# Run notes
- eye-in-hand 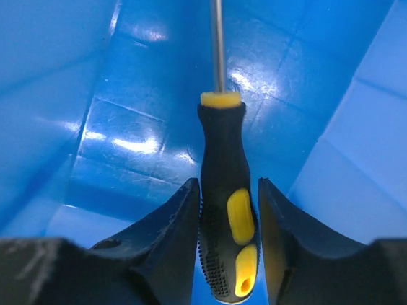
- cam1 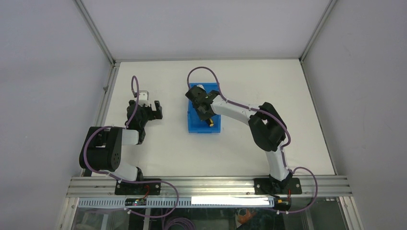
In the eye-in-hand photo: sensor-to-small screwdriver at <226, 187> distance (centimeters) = 13.1
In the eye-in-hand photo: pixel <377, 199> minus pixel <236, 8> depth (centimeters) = -2.1
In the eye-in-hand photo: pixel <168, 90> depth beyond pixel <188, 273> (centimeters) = 5.1
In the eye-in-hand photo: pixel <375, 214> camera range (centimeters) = 12.5
